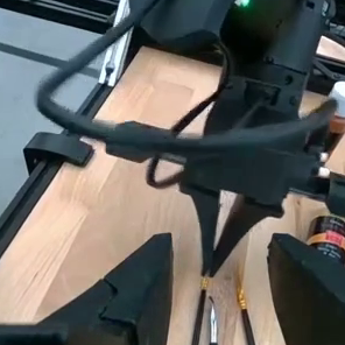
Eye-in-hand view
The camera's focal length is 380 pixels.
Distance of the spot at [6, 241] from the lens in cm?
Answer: 29.8
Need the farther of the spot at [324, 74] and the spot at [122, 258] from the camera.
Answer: spot at [324, 74]
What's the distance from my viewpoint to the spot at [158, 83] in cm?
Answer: 47.6
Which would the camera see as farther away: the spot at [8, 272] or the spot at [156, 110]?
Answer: spot at [156, 110]
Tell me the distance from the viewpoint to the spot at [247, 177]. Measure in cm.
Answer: 20.4
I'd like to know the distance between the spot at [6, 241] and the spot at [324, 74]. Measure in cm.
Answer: 43.3
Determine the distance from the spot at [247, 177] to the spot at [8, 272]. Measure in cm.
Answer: 19.3
